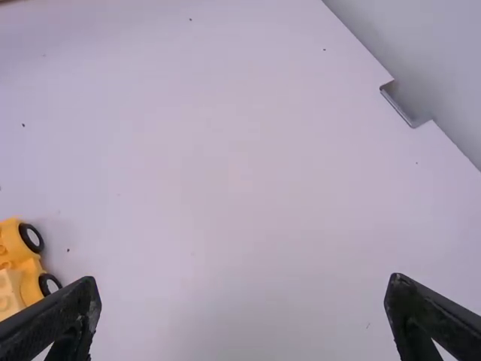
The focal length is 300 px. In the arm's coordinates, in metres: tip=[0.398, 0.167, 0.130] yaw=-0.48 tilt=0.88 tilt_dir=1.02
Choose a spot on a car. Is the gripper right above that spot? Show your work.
Car: pixel (22, 263)
Where the gripper would land: (228, 308)
Offset right in the image ~ -0.162 m
Offset up in the image ~ 0.030 m
Image right, in the arm's axes = (cos(yaw), sin(yaw)) = (cos(-0.48), sin(-0.48)) = (0.887, -0.462)
Image up, in the arm's axes = (-sin(yaw), cos(yaw)) = (0.462, 0.887)
Move = offset right * image right + offset up * image up = -0.162 * (0.887, -0.462) + 0.030 * (0.462, 0.887) = (-0.130, 0.101) m
Goal = tip + move = (0.398, 0.167) + (-0.130, 0.101) = (0.268, 0.268) m
Distance to move = sqrt((-0.130)**2 + 0.101**2) = 0.165 m
Lined up (within 0.02 m)? 0.165 >= 0.02, so no
